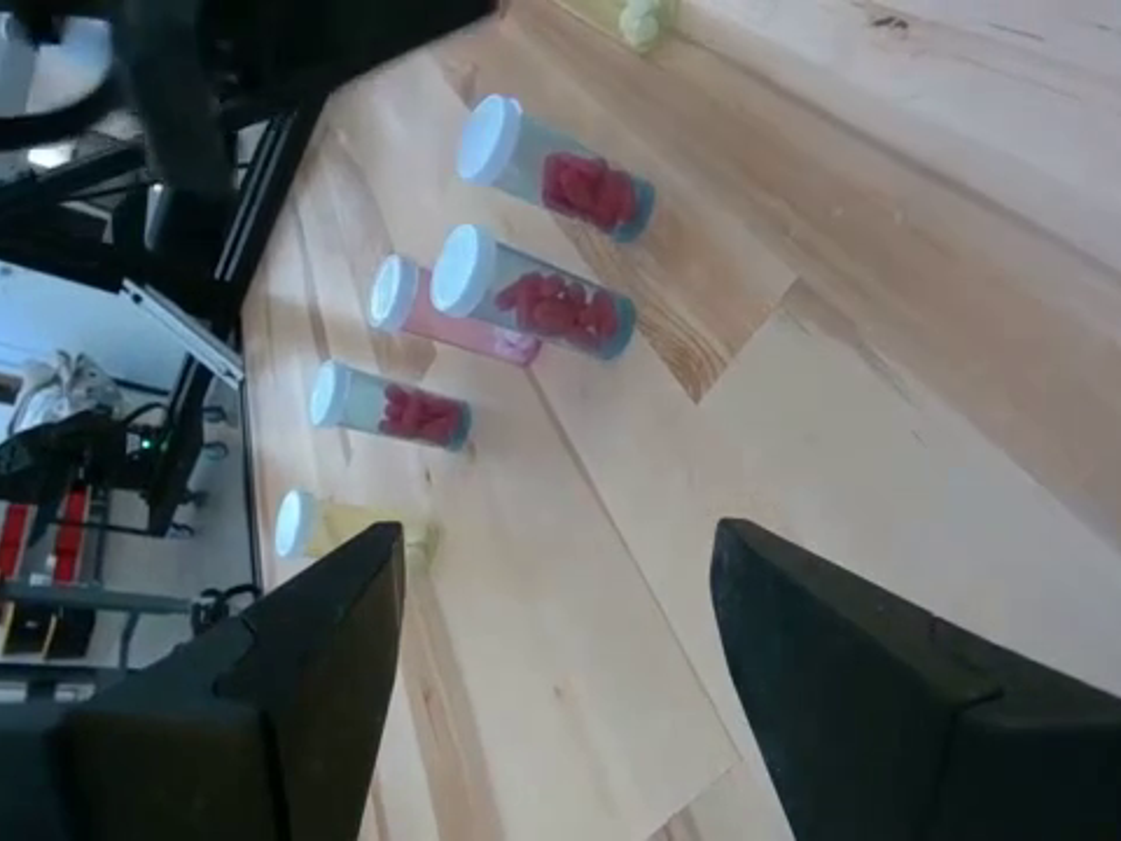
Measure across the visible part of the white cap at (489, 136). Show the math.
True size ≈ 2.6 cm
Edges: (478, 183), (500, 97)
Size in pixels = sqrt((500 - 478)^2 + (183 - 97)^2) = 89 px
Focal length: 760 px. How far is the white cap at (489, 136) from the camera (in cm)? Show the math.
Depth = focal length * true size / size in pixels = 760 * 2.6 / 89 = 22.2 cm
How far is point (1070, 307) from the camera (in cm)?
13.3
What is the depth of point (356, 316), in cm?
46.1
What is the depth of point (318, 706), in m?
0.070
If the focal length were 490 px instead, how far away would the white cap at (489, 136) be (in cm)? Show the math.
Depth = focal length * true size / size in pixels = 490 * 2.6 / 89 = 14.3 cm
